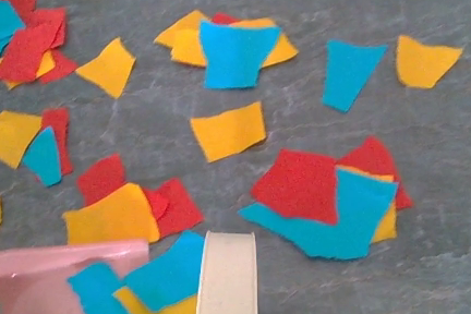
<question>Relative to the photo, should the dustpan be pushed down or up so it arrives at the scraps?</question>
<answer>up</answer>
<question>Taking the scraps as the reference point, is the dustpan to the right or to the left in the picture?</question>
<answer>left</answer>
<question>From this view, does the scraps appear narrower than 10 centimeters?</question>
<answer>Yes.</answer>
